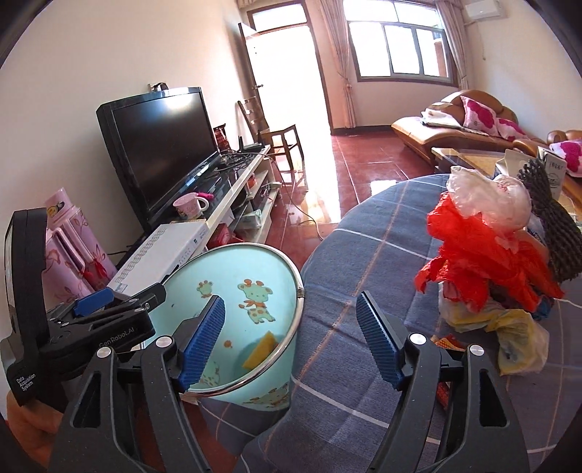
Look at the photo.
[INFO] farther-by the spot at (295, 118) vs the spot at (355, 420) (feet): 10.1
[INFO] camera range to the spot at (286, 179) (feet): 7.0
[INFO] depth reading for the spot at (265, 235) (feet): 4.5
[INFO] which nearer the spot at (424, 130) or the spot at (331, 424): spot at (331, 424)
